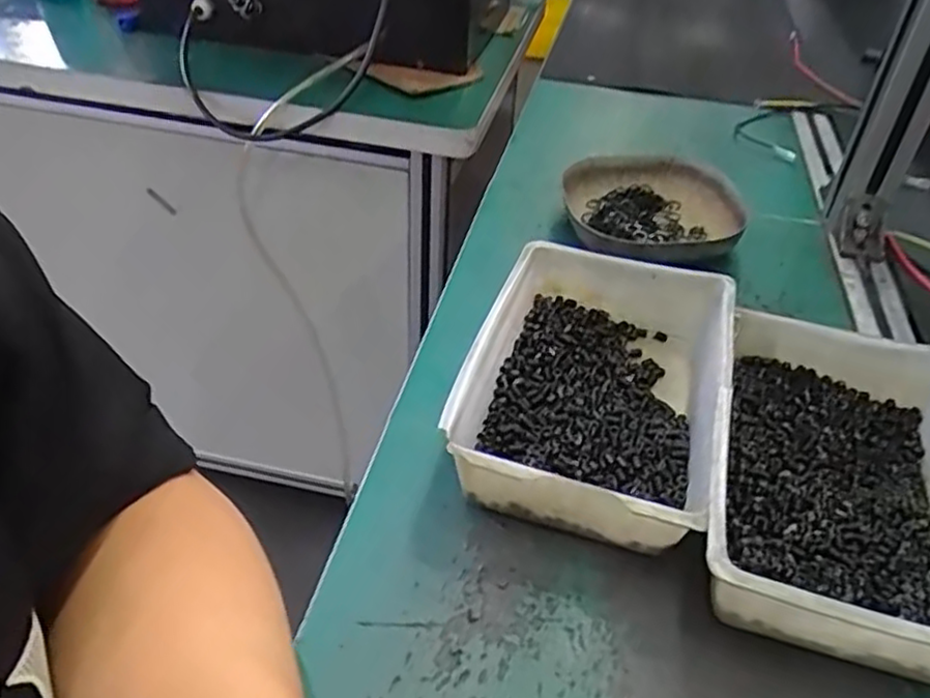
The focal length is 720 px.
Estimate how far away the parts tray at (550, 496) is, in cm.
42.4
